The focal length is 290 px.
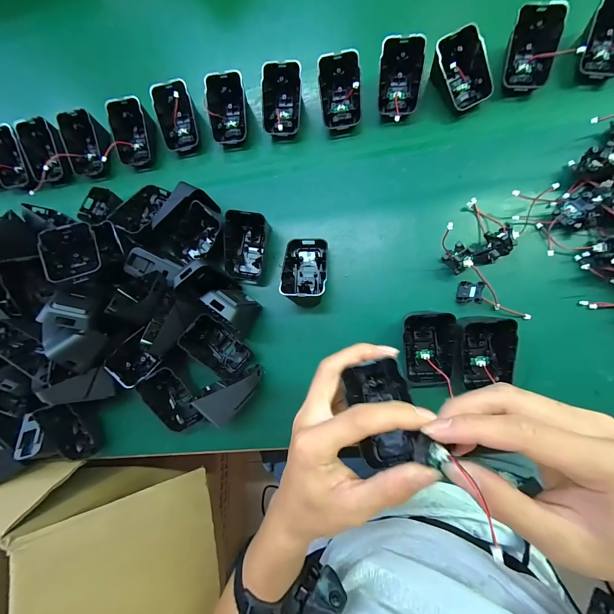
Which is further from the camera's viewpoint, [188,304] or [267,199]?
[267,199]

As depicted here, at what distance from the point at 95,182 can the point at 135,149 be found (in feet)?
0.241

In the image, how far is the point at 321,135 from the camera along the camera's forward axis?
1.143 feet

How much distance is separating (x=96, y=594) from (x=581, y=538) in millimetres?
405

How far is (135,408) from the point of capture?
345 millimetres

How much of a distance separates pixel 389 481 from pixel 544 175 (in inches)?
12.91

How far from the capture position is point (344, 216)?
12.48 inches

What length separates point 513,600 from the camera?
24.9 cm

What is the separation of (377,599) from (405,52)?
1.749ft

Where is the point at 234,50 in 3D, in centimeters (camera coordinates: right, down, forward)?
(-17.3, -61.0, 69.2)

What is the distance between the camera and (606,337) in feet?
0.877

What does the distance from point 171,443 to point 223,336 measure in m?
0.152

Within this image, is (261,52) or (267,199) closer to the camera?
(267,199)

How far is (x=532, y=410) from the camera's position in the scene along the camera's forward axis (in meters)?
0.167

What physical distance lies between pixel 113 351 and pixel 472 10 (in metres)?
1.025

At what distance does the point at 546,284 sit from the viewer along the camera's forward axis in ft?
0.926

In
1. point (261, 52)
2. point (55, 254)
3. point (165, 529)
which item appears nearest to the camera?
point (55, 254)

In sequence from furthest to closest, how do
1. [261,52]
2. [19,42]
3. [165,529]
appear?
[261,52] > [19,42] > [165,529]

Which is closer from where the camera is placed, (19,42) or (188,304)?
(188,304)

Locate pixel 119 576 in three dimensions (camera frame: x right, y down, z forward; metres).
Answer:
(-0.192, 0.277, 0.299)

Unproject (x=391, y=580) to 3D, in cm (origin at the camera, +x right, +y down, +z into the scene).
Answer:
(7.9, 25.6, 27.2)

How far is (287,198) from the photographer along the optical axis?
1.088ft

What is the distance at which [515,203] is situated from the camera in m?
0.293
